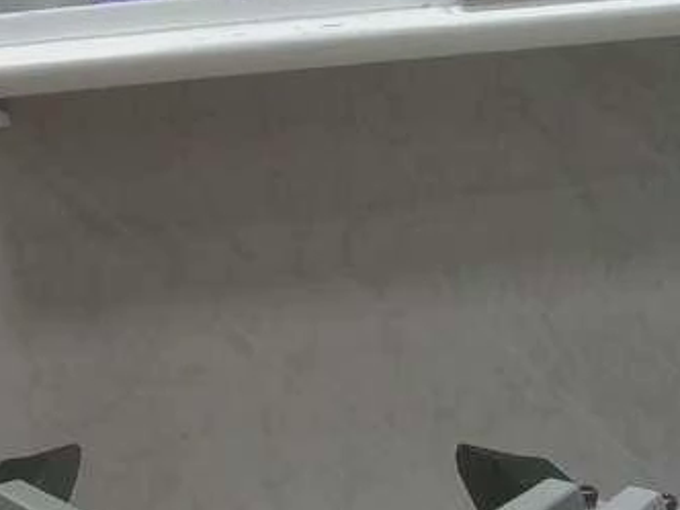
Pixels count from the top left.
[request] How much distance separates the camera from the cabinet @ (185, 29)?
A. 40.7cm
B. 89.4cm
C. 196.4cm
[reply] A. 40.7cm
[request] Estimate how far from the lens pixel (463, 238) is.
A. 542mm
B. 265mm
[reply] A. 542mm
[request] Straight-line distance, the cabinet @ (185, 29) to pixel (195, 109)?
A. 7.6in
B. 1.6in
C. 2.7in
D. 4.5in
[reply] D. 4.5in
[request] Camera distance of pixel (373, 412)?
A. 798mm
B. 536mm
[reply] B. 536mm
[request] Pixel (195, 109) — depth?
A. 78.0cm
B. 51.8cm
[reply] B. 51.8cm
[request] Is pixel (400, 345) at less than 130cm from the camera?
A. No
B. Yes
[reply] B. Yes
